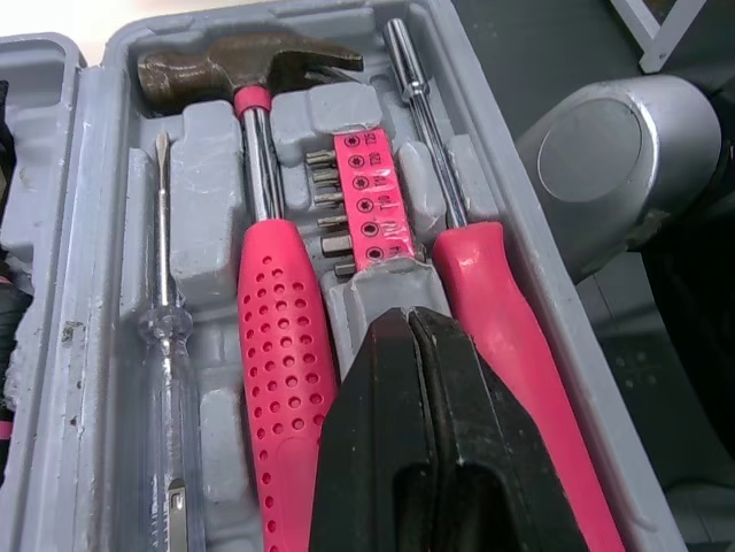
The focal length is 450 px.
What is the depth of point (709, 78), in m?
0.251
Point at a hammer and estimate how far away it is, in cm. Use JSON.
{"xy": [241, 69], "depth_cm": 14.5}
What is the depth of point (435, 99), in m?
0.150
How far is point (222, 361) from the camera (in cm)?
11.4
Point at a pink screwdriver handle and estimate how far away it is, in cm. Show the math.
Pixel: (284, 338)
Endpoints: (244, 389), (335, 381)
Span in the image = sqrt((335 - 244)^2 + (389 - 381)^2) = 91 px
Physical span ≈ 2.1 cm
Depth = focal length * physical span / span in the image = 450 * 2.1 / 91 = 10.4 cm
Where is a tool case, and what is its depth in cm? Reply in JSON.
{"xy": [75, 236], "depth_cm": 11.5}
